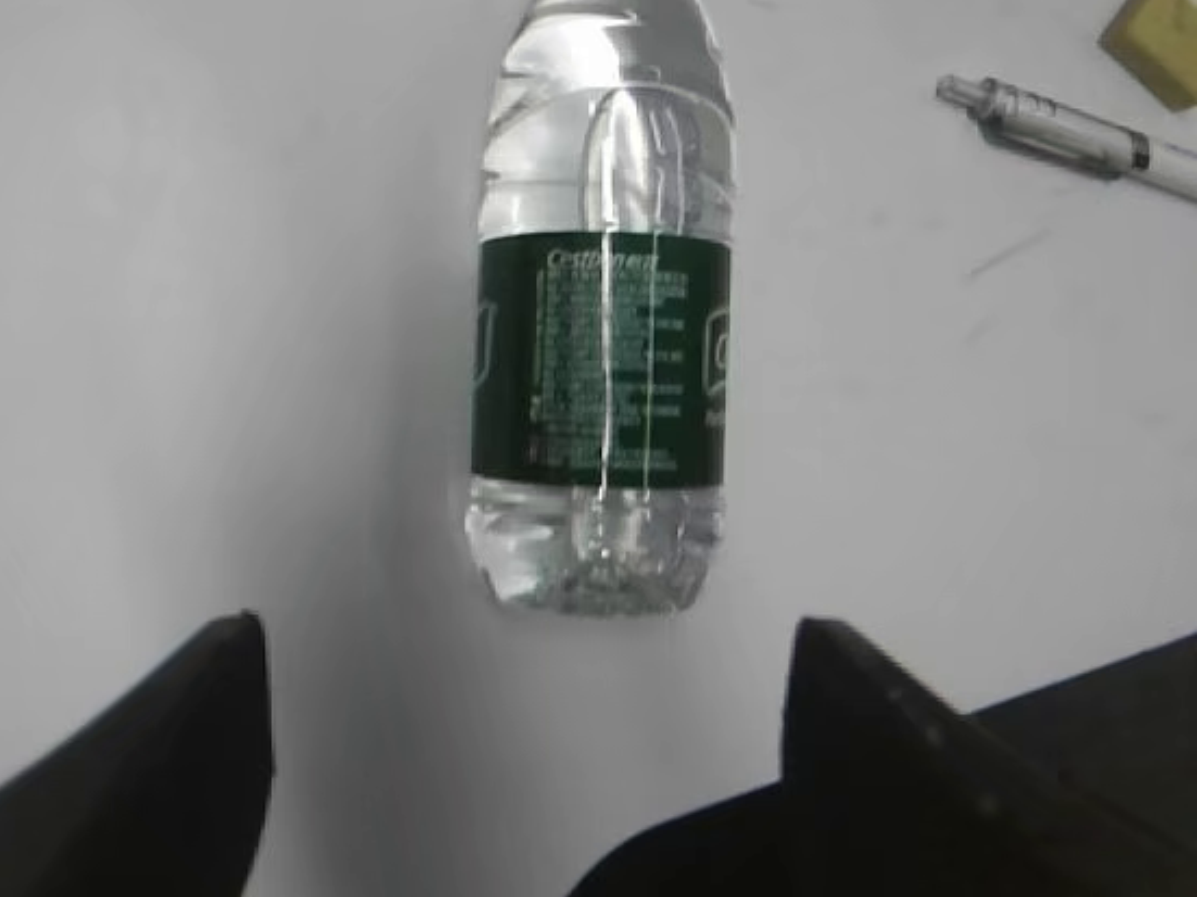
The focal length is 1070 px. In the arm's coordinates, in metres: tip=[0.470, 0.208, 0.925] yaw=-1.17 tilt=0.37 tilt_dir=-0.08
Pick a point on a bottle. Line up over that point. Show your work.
Bottle: pixel (605, 220)
Where the gripper would land: (409, 520)
Offset right in the image ~ 0.035 m
Offset up in the image ~ 0.070 m
Image right, in the arm's axes = (cos(yaw), sin(yaw)) = (cos(-1.17), sin(-1.17)) = (0.390, -0.921)
Image up, in the arm's axes = (-sin(yaw), cos(yaw)) = (0.921, 0.390)
Move = offset right * image right + offset up * image up = 0.035 * (0.390, -0.921) + 0.070 * (0.921, 0.390) = (0.078, -0.005) m
Goal = tip + move = (0.470, 0.208) + (0.078, -0.005) = (0.548, 0.203) m
Distance to move = sqrt(0.078**2 + (-0.005)**2) = 0.078 m
Lined up to begin with (within 0.02 m)? 0.078 >= 0.02, so no
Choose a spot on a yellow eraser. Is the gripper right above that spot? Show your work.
Yellow eraser: pixel (1150, 35)
Where the gripper would land: (409, 520)
Offset right in the image ~ 0.202 m
Offset up in the image ~ 0.131 m
Image right, in the arm's axes = (cos(yaw), sin(yaw)) = (cos(-1.17), sin(-1.17)) = (0.390, -0.921)
Image up, in the arm's axes = (-sin(yaw), cos(yaw)) = (0.921, 0.390)
Move = offset right * image right + offset up * image up = 0.202 * (0.390, -0.921) + 0.131 * (0.921, 0.390) = (0.199, -0.135) m
Goal = tip + move = (0.470, 0.208) + (0.199, -0.135) = (0.669, 0.073) m
Distance to move = sqrt(0.199**2 + (-0.135)**2) = 0.240 m
Lined up (within 0.02 m)? 0.240 >= 0.02, so no
